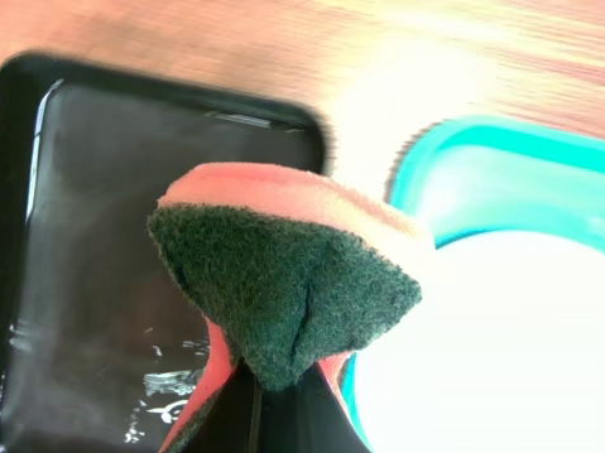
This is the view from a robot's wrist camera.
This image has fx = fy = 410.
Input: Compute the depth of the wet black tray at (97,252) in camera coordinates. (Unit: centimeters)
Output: approximately 26.0 cm
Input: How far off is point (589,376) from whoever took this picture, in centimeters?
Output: approximately 28.4 cm
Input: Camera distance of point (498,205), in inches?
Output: approximately 10.8 in
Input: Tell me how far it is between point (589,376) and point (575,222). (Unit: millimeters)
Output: approximately 105 mm
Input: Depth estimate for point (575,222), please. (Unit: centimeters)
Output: approximately 27.8 cm
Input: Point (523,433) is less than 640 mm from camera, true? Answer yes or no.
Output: yes
